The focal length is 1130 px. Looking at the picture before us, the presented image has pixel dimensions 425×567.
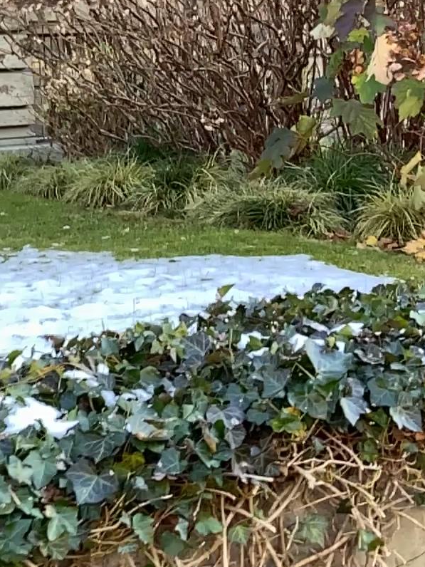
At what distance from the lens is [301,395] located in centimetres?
195

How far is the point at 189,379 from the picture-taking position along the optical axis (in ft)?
6.59

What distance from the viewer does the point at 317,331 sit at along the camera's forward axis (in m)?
2.19

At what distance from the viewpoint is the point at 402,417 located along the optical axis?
2.01m

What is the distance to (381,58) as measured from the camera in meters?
3.73

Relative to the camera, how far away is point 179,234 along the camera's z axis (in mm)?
4794

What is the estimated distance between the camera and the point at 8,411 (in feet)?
6.18

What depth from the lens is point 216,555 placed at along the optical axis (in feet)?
6.03
